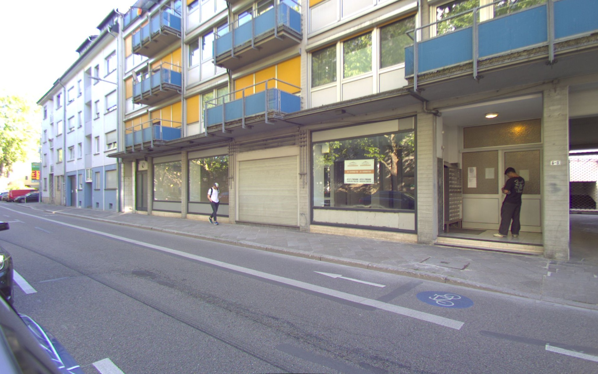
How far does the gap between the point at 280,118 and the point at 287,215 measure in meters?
3.41

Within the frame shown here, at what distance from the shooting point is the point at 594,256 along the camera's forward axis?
6109 mm

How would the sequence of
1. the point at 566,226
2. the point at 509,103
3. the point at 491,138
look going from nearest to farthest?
1. the point at 566,226
2. the point at 509,103
3. the point at 491,138

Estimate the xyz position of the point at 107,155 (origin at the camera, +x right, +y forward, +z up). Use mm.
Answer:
(-13793, 22998, 2174)

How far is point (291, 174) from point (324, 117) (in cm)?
250

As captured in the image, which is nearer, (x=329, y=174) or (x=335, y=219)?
(x=335, y=219)

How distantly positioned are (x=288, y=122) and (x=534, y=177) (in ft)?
23.4

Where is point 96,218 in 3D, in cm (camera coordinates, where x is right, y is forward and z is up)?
(-1195, 1877, -189)

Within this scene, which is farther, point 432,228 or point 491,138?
point 491,138

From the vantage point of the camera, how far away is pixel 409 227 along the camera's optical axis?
8253mm

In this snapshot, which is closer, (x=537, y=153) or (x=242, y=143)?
(x=537, y=153)

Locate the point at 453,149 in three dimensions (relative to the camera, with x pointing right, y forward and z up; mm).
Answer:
(4888, 9560, 1096)

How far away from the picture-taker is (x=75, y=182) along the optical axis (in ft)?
98.6

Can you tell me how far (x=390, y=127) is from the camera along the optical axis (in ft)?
28.2

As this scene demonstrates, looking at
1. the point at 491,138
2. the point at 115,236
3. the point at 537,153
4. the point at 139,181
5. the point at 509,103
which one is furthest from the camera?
the point at 139,181

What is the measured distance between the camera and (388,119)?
857 centimetres

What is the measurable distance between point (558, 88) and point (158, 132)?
14725 millimetres

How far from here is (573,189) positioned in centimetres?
600

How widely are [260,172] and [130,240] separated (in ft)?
16.5

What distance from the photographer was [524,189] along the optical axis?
754 cm

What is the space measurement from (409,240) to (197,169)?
37.9 ft

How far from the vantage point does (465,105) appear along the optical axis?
7.50 metres

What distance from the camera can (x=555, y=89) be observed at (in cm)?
624
